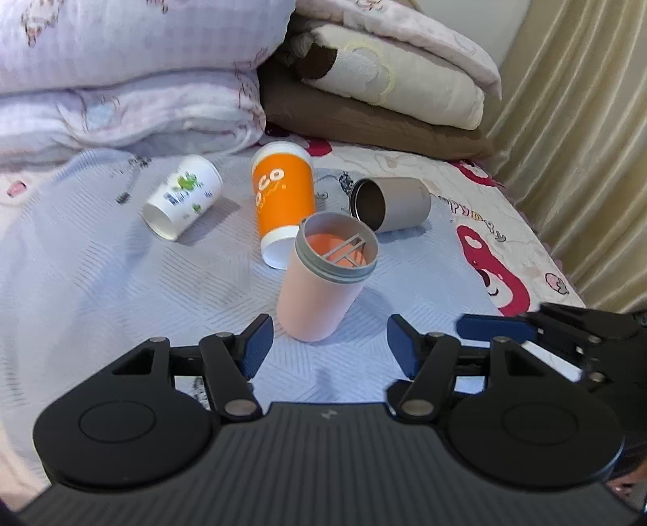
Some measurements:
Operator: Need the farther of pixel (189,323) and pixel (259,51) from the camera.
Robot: Pixel (259,51) is further.
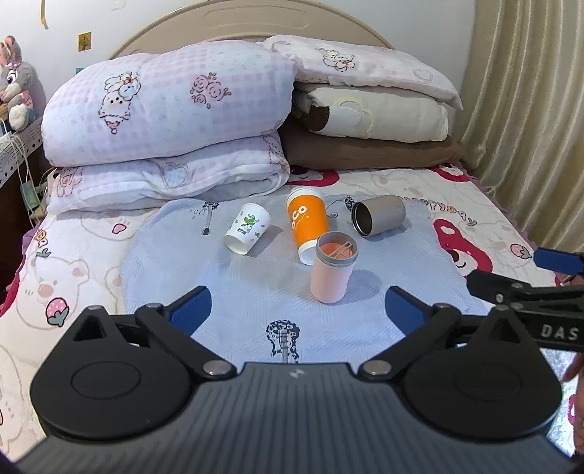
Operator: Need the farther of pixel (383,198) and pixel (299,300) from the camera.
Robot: Pixel (383,198) is further.
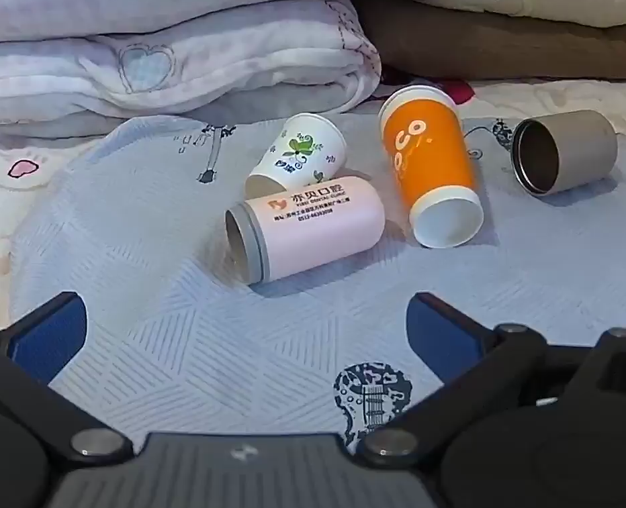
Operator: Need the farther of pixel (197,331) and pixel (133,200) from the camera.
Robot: Pixel (133,200) is further.
